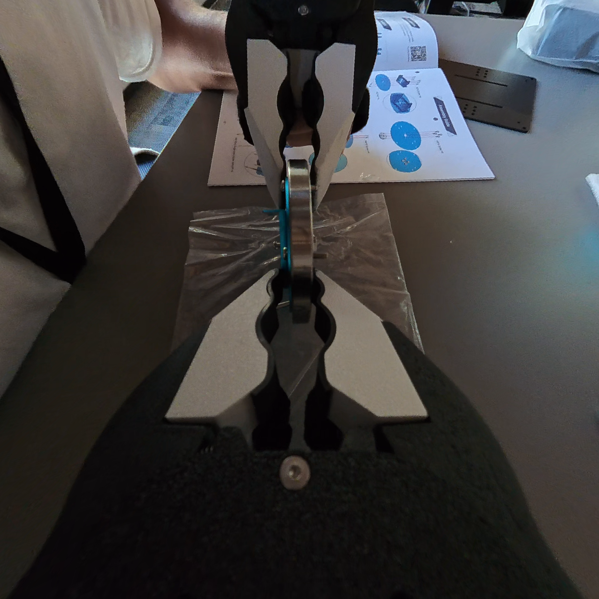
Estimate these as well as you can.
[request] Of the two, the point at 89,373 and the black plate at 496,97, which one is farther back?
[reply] The black plate at 496,97.
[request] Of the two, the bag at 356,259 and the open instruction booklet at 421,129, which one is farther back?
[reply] The open instruction booklet.
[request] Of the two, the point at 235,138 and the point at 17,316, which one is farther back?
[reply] The point at 235,138.
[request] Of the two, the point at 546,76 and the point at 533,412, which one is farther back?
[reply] The point at 546,76.
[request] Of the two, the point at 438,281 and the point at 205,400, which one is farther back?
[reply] The point at 438,281.
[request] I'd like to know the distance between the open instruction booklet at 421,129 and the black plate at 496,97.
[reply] 5.0 in.
